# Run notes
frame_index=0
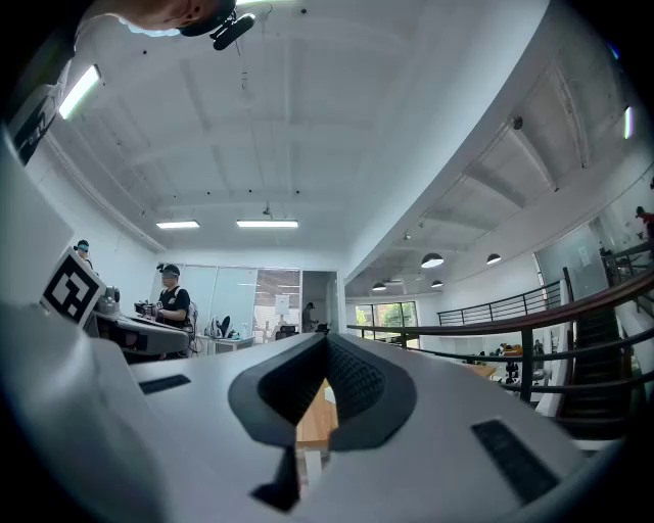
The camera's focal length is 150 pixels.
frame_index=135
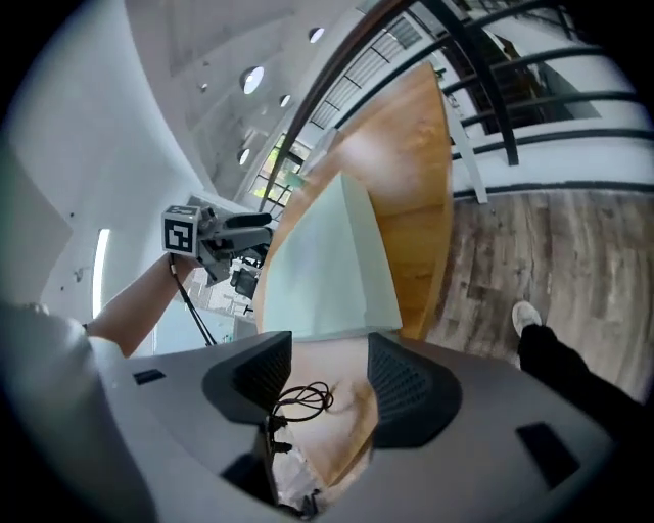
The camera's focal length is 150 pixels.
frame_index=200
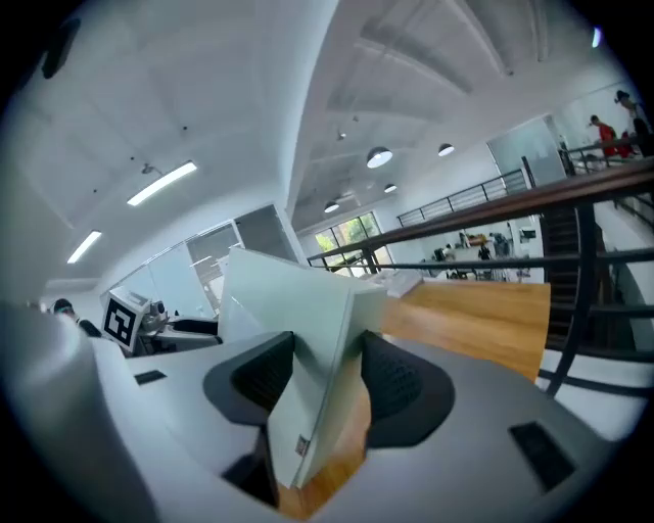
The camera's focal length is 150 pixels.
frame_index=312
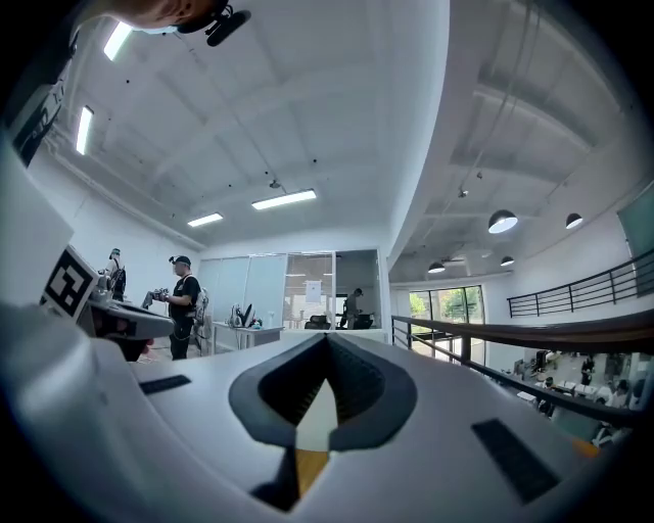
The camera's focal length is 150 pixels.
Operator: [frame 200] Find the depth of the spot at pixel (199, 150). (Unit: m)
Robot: Its depth is about 1.9 m.
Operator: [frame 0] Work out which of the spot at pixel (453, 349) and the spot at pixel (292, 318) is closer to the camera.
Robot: Going with the spot at pixel (292, 318).
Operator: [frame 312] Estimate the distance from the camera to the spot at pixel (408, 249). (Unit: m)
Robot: Depth: 5.1 m.
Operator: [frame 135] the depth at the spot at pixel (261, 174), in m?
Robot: 5.4 m, roughly.
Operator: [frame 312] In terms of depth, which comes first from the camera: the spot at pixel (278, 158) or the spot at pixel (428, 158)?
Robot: The spot at pixel (428, 158) is the nearer one.
